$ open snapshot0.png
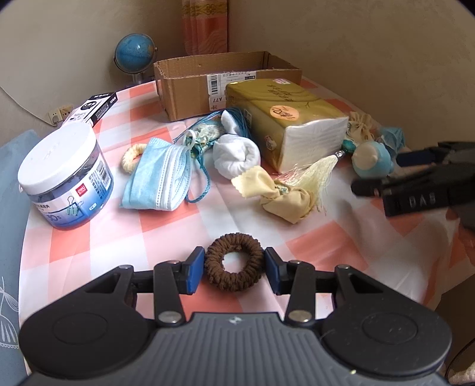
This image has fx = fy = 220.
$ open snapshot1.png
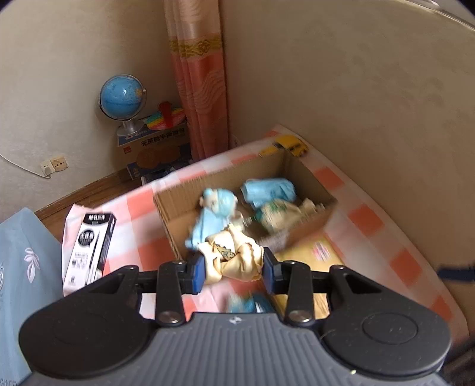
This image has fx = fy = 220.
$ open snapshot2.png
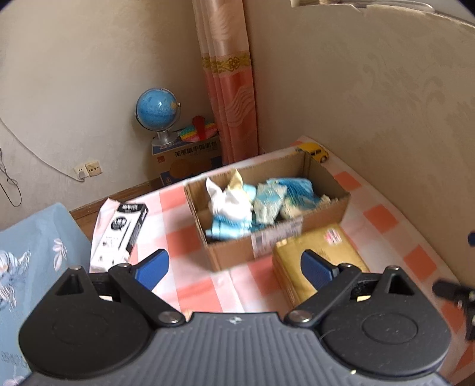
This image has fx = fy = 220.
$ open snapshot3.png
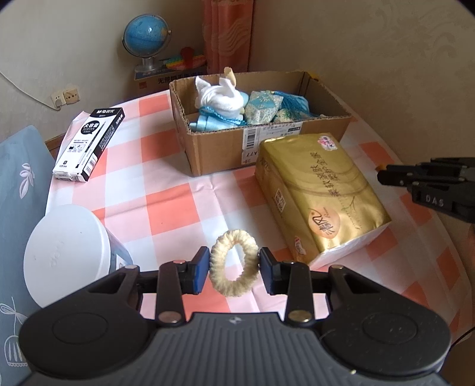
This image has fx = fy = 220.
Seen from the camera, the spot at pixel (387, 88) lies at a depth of 297mm.
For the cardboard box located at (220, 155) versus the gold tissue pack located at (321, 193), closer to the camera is the gold tissue pack.
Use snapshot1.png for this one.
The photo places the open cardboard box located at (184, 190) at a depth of 325mm.
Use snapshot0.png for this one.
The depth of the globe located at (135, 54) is 793mm.
